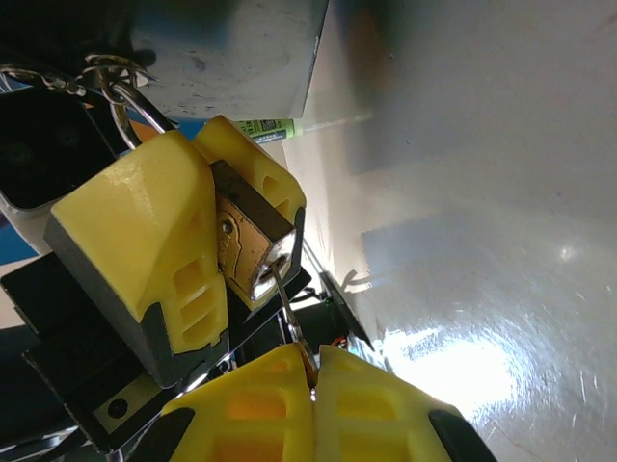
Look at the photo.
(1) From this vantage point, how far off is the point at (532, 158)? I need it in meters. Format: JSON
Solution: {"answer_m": 0.096}
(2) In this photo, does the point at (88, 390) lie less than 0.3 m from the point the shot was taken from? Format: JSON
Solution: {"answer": true}
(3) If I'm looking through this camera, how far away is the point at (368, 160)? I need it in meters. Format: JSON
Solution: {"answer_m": 0.228}
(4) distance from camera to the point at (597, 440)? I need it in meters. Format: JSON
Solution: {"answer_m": 0.100}
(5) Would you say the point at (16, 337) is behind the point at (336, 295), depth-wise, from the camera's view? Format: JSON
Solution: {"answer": false}
